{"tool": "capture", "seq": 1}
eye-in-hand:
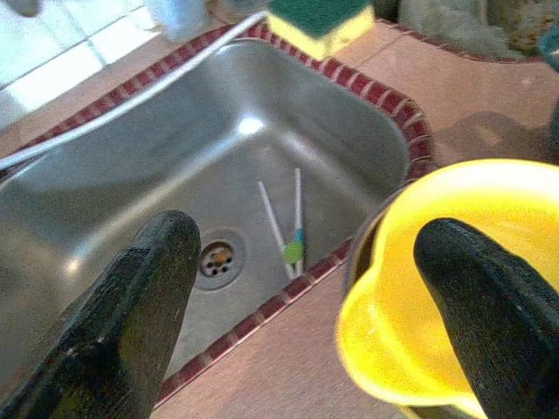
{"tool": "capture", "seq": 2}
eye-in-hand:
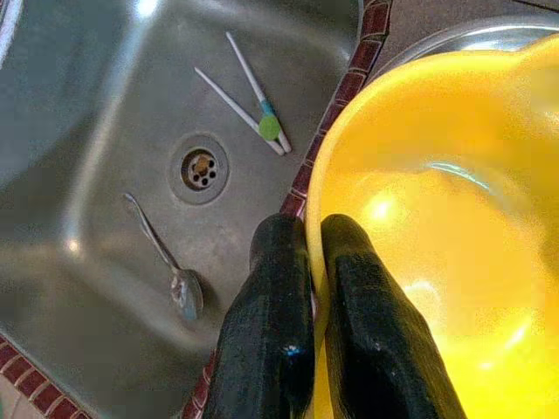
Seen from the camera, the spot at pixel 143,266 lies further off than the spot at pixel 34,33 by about 109 mm.
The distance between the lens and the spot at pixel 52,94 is 377 mm.
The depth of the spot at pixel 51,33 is 345 mm.
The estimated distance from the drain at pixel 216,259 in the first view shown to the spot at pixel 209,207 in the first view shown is 77 mm.
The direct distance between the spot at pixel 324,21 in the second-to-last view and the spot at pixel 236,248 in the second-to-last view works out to 272 mm.
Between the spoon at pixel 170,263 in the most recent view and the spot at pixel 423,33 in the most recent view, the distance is 358 mm.
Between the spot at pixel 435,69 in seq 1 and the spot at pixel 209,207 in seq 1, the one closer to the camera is the spot at pixel 435,69 in seq 1.
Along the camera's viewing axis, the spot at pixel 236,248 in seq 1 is 443 mm out.
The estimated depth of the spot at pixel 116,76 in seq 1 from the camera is 434 mm.
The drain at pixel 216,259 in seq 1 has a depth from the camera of 445 mm.
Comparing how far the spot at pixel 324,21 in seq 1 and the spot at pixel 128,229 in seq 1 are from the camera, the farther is the spot at pixel 128,229 in seq 1.
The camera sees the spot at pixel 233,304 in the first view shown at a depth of 404 mm.
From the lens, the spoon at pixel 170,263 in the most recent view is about 428 mm away.
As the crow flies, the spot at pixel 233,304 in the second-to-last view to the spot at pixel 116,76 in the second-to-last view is 315 mm.
